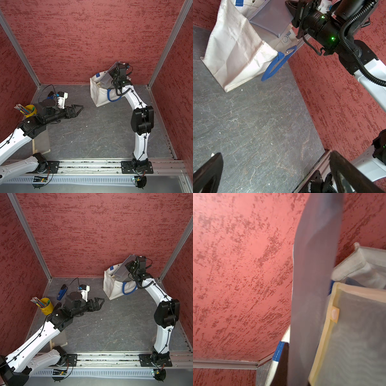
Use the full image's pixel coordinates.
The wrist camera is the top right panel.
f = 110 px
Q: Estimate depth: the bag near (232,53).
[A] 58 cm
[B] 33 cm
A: [B] 33 cm
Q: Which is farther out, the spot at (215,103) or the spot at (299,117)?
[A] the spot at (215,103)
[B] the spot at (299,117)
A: [B] the spot at (299,117)
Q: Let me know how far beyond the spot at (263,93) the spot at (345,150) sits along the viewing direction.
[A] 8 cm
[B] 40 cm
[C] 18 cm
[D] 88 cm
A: [C] 18 cm
